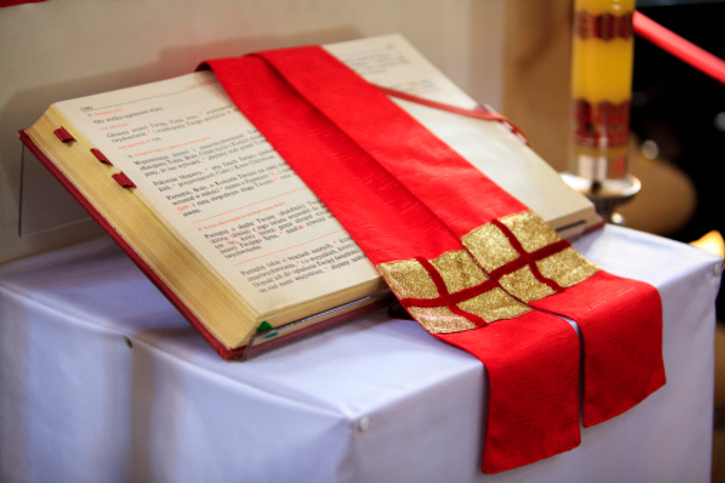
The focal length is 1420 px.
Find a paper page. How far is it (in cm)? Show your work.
Pixel: (223, 189)
Edges: (100, 95), (341, 289)
Size in the image = sqrt((341 - 100)^2 + (289 - 95)^2) = 309 px
Real size ≈ 23.8 cm
Depth = focal length * real size / size in the image = 1420 * 23.8 / 309 = 109.4 cm
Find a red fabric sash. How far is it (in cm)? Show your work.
Pixel: (441, 240)
Edges: (248, 56), (625, 407)
Size in the image = sqrt((625 - 248)^2 + (407 - 56)^2) = 515 px
Real size ≈ 40.9 cm
Depth = focal length * real size / size in the image = 1420 * 40.9 / 515 = 112.8 cm
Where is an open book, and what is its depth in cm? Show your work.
Pixel: (252, 195)
Edges: (76, 195), (578, 195)
Size in the image = 578 - 76 = 502 px
Real size ≈ 38.3 cm
Depth = focal length * real size / size in the image = 1420 * 38.3 / 502 = 108.3 cm
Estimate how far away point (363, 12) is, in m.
1.462
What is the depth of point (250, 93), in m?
1.211
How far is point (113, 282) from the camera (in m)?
1.155
